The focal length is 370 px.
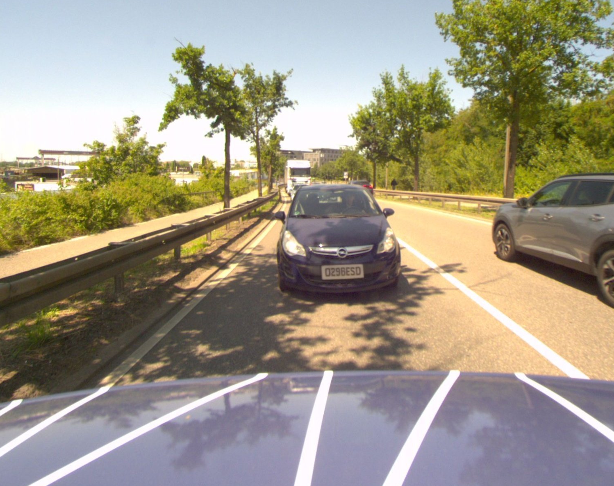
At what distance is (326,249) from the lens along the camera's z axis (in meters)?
4.79

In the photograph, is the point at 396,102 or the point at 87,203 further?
the point at 396,102

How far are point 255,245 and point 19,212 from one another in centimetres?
532

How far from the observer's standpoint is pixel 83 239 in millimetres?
10292

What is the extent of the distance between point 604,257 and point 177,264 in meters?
6.46

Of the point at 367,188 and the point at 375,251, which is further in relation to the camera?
the point at 367,188

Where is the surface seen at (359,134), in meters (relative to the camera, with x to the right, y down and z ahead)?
(5.25, -10.69, 35.50)

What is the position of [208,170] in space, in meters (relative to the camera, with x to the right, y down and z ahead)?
(-10.91, -8.14, 41.79)

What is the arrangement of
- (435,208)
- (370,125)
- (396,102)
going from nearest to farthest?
(435,208)
(396,102)
(370,125)

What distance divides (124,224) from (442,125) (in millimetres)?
18738

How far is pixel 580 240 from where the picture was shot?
4.45 metres

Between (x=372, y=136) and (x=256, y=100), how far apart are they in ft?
46.6

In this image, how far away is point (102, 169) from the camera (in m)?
19.7

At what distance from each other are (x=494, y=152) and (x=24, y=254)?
3396cm

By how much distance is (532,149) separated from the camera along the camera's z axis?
3344 centimetres

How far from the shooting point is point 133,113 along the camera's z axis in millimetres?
19209

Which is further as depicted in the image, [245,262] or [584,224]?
[245,262]

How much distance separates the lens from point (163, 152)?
64.4 ft

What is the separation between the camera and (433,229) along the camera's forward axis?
1188 centimetres

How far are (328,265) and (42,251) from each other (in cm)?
738

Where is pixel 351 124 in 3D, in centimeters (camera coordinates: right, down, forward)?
(459, -1211, 3668)

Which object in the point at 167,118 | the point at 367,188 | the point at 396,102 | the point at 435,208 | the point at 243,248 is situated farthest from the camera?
the point at 367,188

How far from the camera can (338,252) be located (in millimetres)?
4598
